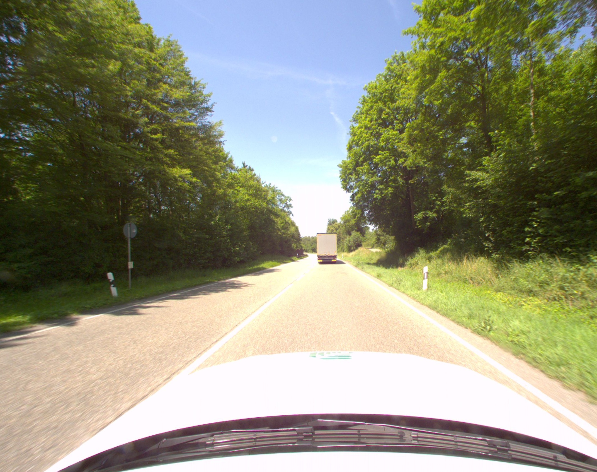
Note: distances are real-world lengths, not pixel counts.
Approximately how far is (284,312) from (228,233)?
72.5 feet

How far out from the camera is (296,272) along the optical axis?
21.3 meters

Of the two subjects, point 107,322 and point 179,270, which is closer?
point 107,322

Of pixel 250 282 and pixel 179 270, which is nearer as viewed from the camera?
pixel 250 282

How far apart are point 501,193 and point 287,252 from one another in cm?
5693

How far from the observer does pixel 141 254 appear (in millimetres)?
17557

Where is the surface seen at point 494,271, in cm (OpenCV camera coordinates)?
(737, 129, 933)

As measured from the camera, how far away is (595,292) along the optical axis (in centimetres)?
526

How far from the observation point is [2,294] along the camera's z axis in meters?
9.39

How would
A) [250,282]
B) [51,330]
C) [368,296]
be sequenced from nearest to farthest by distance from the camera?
1. [51,330]
2. [368,296]
3. [250,282]

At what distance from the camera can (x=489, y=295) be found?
8296 millimetres

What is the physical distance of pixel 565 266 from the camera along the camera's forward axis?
6615mm

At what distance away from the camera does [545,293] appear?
676cm

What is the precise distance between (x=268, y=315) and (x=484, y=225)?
10.1 metres

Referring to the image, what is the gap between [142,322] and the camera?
6368 millimetres

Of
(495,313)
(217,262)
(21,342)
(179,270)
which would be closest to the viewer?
(495,313)

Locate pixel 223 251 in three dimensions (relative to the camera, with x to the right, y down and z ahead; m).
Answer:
(-7.00, 1.47, 26.63)

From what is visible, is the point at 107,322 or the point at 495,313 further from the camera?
the point at 107,322

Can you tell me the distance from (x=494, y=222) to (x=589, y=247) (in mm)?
4047

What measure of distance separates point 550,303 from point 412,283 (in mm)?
4446

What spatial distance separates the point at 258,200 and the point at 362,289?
3249 centimetres

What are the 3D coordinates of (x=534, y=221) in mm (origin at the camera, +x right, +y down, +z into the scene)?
(8028, -496, 8368)

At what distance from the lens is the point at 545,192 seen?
8.24 metres
